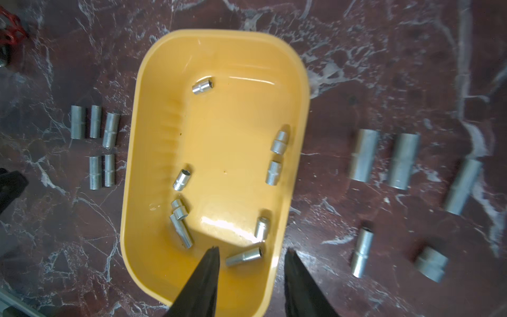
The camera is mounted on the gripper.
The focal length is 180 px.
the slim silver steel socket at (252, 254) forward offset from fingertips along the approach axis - 7.6cm
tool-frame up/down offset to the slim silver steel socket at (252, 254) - down 10.1cm
